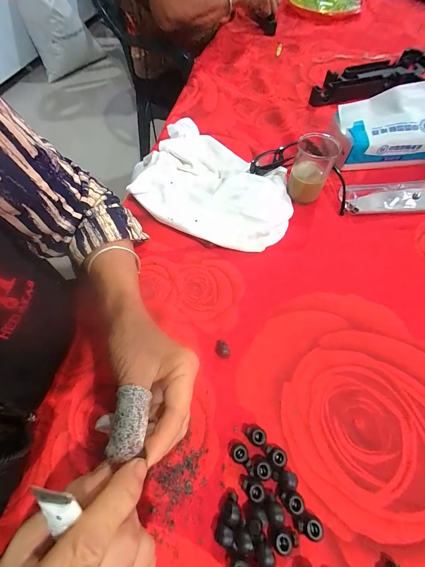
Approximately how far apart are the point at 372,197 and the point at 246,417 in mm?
346

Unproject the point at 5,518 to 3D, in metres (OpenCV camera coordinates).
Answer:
(-0.163, 0.185, 0.199)

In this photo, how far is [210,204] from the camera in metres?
0.35

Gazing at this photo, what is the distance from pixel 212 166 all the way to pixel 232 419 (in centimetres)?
34.1

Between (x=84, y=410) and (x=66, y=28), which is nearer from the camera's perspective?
(x=84, y=410)

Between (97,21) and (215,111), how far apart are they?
2.32 meters

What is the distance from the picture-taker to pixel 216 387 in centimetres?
25.9

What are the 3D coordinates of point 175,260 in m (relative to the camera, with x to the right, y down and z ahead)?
(-0.049, -0.030, 0.330)

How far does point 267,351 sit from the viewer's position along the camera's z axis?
10.70 inches

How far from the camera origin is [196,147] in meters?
0.40

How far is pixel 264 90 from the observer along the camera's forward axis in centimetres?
55.2

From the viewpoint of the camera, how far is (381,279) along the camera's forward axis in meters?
0.31

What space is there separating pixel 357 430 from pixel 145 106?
3.491ft

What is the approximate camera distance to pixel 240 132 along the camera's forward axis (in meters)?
0.48

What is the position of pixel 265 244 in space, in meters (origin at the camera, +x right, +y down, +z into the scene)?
(0.069, -0.051, 0.332)

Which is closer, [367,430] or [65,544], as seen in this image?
[65,544]

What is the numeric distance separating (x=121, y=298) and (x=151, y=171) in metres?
0.22

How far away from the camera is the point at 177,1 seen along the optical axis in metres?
0.58

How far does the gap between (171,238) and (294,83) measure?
0.50 meters

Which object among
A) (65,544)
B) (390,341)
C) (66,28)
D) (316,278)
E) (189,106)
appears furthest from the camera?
(66,28)

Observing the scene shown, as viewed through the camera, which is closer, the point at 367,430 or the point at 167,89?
the point at 367,430

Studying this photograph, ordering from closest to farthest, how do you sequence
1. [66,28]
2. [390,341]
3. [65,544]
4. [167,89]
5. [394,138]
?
[65,544] → [390,341] → [394,138] → [167,89] → [66,28]

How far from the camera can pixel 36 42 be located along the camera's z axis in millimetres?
1487
